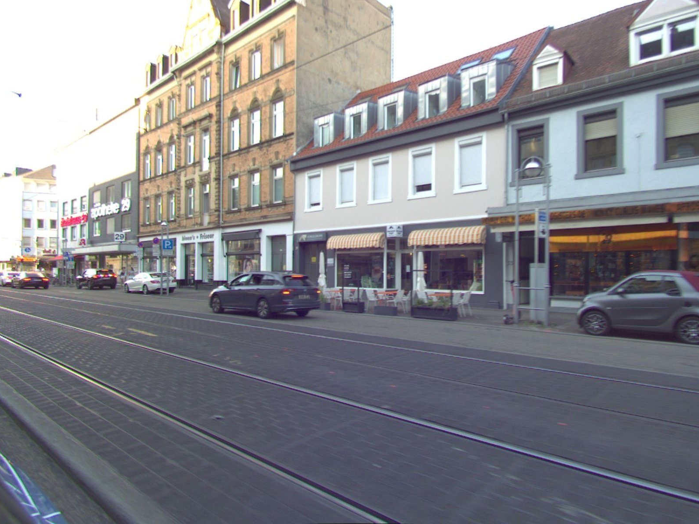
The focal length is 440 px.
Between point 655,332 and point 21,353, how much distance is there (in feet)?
40.9

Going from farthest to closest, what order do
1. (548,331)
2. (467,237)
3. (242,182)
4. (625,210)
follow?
1. (242,182)
2. (467,237)
3. (625,210)
4. (548,331)

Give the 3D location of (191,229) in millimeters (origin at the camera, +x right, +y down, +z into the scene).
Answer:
(-11545, -2308, 32123)

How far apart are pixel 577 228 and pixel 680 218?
2.52 metres

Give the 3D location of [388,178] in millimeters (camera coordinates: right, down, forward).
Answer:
(1818, -3799, 20286)

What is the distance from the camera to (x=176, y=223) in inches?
1327

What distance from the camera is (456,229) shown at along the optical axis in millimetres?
17424

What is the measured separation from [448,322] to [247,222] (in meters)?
17.7

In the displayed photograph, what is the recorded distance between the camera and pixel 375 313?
1591cm

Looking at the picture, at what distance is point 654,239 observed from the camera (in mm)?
12977

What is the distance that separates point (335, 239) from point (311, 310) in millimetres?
9227

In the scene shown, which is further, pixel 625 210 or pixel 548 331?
pixel 625 210

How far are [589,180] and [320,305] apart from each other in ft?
32.0

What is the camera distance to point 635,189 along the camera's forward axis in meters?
13.3

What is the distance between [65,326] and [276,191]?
15985mm

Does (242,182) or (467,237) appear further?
(242,182)

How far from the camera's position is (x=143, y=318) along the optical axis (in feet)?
43.6

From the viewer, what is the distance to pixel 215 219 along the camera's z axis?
2982 centimetres

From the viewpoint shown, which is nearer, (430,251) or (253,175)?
(430,251)

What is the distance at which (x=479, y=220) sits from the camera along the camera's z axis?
1692 centimetres

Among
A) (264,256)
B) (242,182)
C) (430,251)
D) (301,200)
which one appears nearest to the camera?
(430,251)

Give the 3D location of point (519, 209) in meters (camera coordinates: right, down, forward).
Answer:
(5.56, -1.68, 14.12)

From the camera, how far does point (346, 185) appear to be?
22137mm
